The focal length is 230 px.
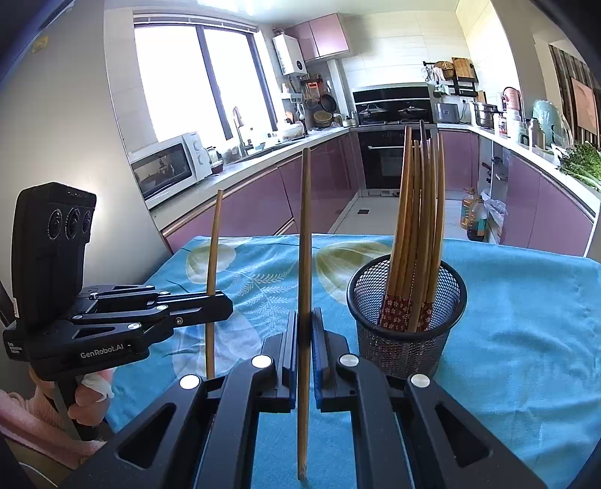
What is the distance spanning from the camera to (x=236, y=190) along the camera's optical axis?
916mm

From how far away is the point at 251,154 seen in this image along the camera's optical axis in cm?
155.8

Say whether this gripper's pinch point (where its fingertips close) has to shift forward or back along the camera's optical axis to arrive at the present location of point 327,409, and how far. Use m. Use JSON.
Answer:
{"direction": "back", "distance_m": 0.061}

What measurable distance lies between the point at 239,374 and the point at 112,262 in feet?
1.842

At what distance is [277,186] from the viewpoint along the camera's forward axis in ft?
3.827

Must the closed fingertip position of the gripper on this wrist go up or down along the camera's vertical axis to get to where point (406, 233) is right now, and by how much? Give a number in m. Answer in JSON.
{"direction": "up", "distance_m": 0.058}

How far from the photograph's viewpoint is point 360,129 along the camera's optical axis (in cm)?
205.2

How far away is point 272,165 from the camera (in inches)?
43.95

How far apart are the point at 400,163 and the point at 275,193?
160.8cm

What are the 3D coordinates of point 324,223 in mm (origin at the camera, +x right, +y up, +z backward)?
(173, 278, -1745)

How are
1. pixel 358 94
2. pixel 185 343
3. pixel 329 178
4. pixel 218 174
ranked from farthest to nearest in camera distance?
pixel 358 94, pixel 329 178, pixel 218 174, pixel 185 343

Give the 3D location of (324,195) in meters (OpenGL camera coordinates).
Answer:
(0.178, 0.501, -1.737)

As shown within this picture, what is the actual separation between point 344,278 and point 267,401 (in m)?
0.269

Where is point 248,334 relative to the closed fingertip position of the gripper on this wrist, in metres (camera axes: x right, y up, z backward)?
(-0.069, -0.059, -0.150)

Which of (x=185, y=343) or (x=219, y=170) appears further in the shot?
(x=219, y=170)

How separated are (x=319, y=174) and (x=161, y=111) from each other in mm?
1255

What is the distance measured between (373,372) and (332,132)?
207.9 cm

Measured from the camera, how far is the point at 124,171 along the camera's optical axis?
42.1 cm

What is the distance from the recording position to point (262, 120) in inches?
81.06

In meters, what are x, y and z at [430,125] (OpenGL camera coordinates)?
(1.238, 1.288, -1.683)

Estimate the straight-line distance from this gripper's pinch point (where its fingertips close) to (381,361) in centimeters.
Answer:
7.7

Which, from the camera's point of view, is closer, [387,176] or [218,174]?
[218,174]

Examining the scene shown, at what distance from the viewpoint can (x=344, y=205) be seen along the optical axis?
7.051 feet

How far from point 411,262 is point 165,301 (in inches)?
7.32

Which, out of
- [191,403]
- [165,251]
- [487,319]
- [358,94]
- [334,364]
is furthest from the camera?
[358,94]

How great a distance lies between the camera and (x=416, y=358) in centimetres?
13.7
